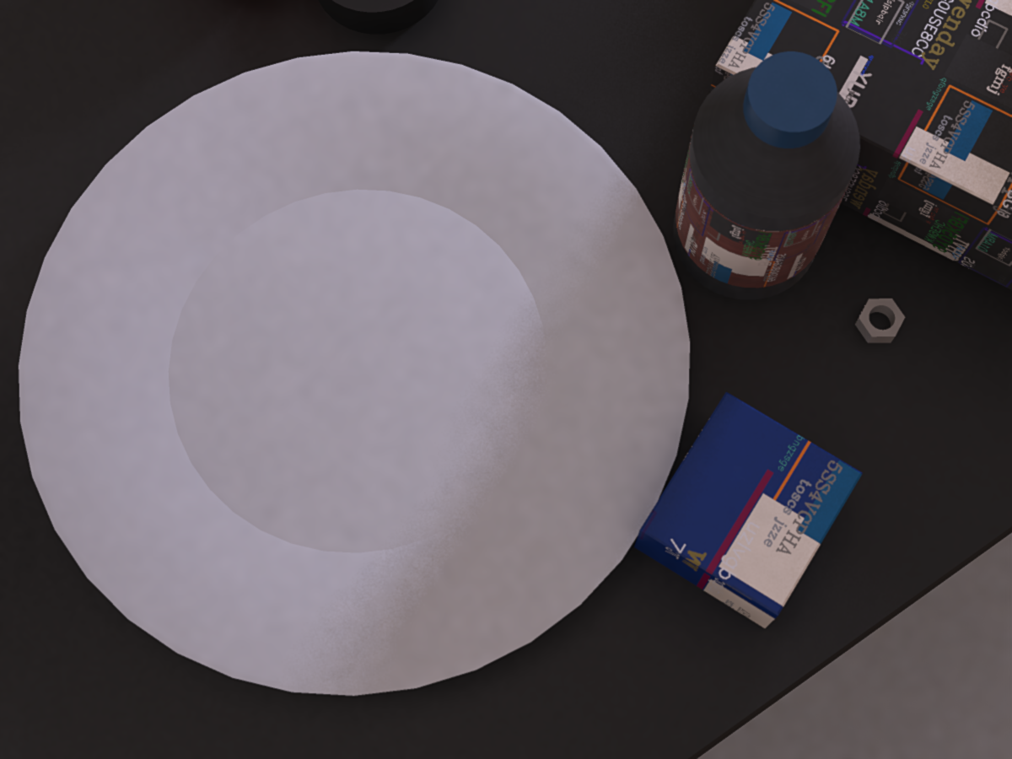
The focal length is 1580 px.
The camera's distance to the plate at 354,373 comes out to 63.7 cm.
The estimated depth of pixel 185,61 from the camera is 68.3 cm.
From the lens, the nut at 885,309 is about 63.9 cm away.
The box at 746,510 lies at roughly 58.5 cm from the camera.
The picture puts pixel 285,555 at a depth of 61.5 cm.
The distance between the lens and pixel 702,593 is 61.3 cm.
The bottle at 764,176 lies at roughly 55.2 cm from the camera.
Seen from the camera, pixel 536,514 lies at a depth of 61.4 cm.
